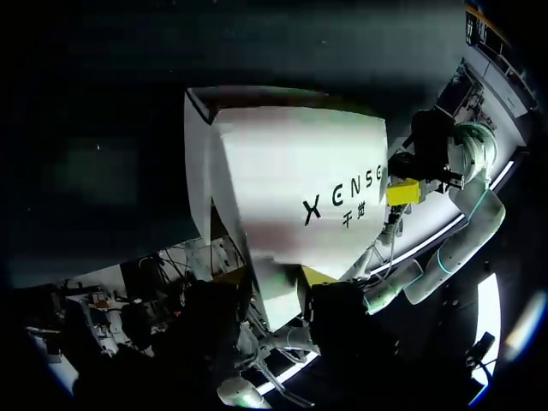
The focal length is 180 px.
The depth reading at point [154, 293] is 102 centimetres.
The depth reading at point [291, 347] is 66 centimetres.
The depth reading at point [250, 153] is 9 centimetres.
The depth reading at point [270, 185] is 9 centimetres.
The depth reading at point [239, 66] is 9 centimetres.
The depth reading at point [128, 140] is 8 centimetres.
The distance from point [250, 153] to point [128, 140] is 9 centimetres.
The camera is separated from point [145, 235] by 17 centimetres.
